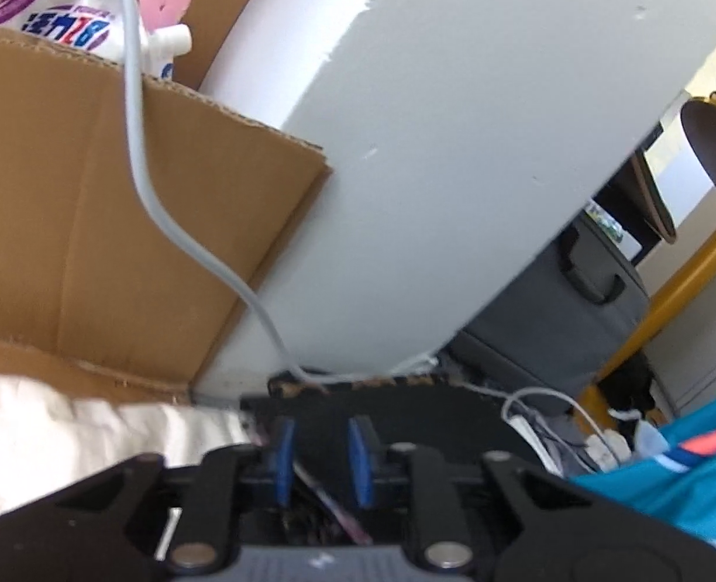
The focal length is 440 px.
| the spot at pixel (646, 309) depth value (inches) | 25 |
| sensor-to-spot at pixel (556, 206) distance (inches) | 11 |
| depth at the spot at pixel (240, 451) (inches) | 4 |
